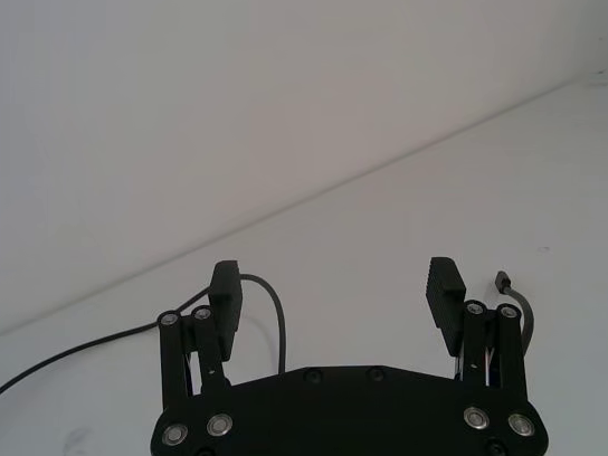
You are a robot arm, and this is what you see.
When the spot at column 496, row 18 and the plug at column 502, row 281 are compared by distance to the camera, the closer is the plug at column 502, row 281.
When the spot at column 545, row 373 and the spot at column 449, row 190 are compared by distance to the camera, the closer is the spot at column 545, row 373.
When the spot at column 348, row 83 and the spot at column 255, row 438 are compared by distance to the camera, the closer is the spot at column 255, row 438.
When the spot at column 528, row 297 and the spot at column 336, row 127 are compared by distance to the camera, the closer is the spot at column 528, row 297.
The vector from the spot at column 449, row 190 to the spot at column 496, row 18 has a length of 10.8 inches.
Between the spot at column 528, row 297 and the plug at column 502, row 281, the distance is 0.8 inches.
